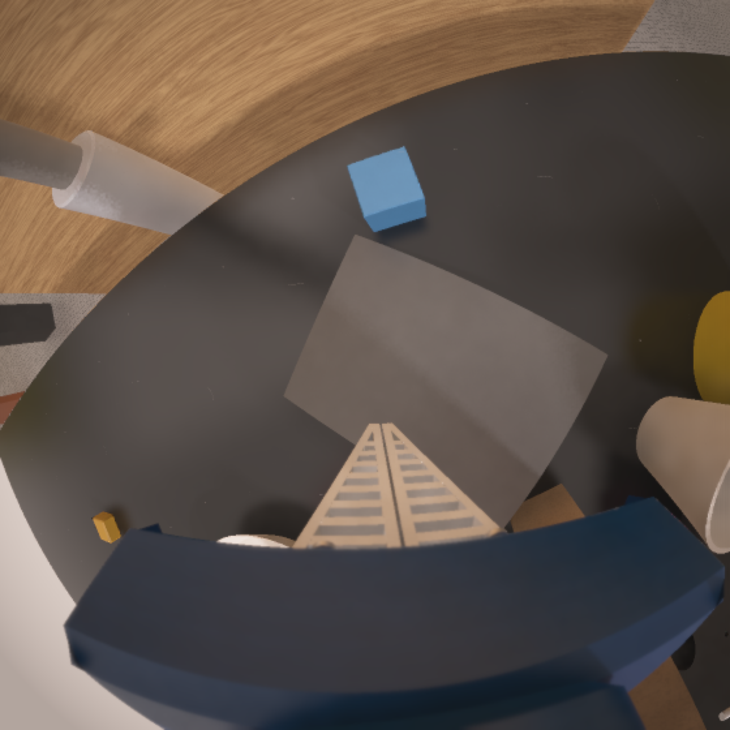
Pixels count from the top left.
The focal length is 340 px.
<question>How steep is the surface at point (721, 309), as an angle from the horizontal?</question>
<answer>roughly 90 degrees</answer>
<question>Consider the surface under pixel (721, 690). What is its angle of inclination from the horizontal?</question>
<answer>roughly 90 degrees</answer>
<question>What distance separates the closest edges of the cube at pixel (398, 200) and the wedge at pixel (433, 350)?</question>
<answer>roughly 0.2 inches</answer>
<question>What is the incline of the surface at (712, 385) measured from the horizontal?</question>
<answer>roughly 90 degrees</answer>
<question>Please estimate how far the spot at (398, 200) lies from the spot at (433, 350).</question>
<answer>roughly 3.2 inches</answer>
